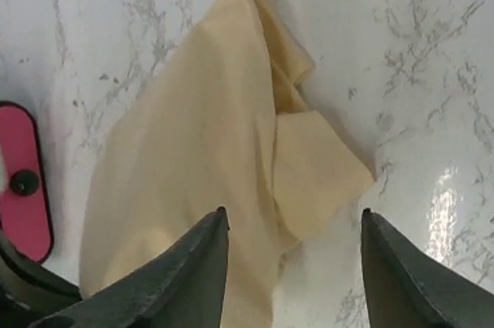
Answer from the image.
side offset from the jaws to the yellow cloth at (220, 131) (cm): left: 5.1
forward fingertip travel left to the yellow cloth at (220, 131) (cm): 16.3
